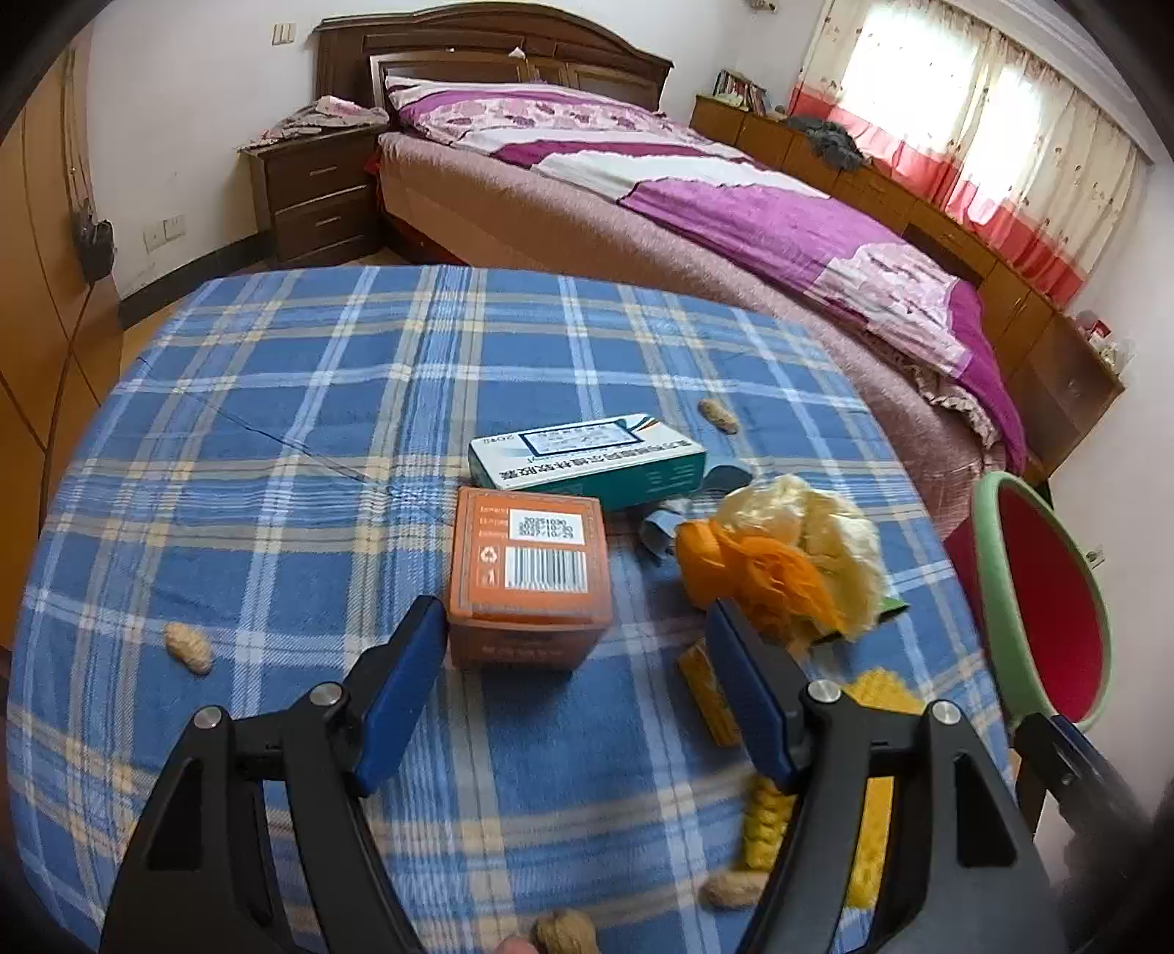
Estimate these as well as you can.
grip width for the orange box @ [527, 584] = 4.4 centimetres
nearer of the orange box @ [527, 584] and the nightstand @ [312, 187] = the orange box
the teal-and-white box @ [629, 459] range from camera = 17.6 centimetres
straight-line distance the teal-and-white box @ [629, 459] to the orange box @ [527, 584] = 7.5 centimetres
